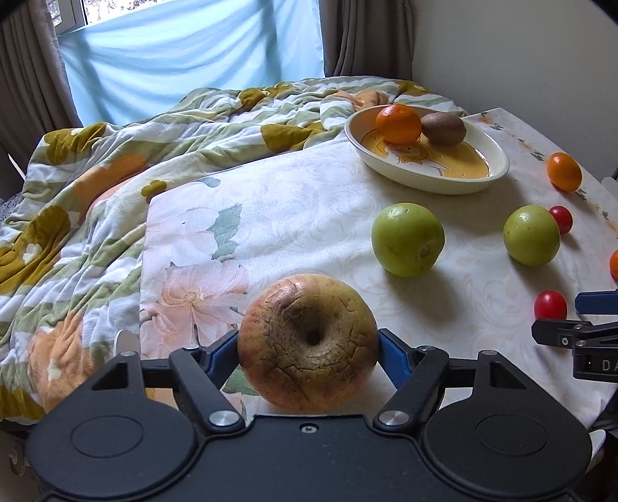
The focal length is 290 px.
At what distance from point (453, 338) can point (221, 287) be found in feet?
0.55

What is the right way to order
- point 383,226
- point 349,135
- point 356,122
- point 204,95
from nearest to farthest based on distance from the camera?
point 383,226 → point 349,135 → point 356,122 → point 204,95

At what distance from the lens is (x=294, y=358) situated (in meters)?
0.11

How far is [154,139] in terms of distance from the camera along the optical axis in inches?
26.25

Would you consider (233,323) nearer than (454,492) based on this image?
No

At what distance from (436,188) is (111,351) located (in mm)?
506

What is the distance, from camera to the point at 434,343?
169 millimetres

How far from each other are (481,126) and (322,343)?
477mm

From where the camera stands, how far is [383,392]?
0.15 metres

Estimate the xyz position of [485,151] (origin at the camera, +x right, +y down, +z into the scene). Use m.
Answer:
(0.219, -0.148, 0.288)

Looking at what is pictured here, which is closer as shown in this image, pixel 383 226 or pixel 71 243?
pixel 383 226

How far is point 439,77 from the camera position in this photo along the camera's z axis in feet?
3.27

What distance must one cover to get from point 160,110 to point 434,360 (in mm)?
1530

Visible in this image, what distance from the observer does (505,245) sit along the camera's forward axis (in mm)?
214

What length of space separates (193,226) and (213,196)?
4.5 centimetres

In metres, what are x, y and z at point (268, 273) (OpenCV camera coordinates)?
(-0.030, 0.003, 0.212)

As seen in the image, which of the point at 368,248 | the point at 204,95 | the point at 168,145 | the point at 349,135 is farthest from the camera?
the point at 204,95

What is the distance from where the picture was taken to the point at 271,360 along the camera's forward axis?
112 millimetres

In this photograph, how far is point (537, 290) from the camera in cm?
18.3

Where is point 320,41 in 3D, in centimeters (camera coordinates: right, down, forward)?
(6.1, -118.9, 115.0)

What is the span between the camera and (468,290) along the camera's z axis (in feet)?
0.62

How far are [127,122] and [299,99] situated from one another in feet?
3.00

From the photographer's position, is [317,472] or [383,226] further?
[383,226]
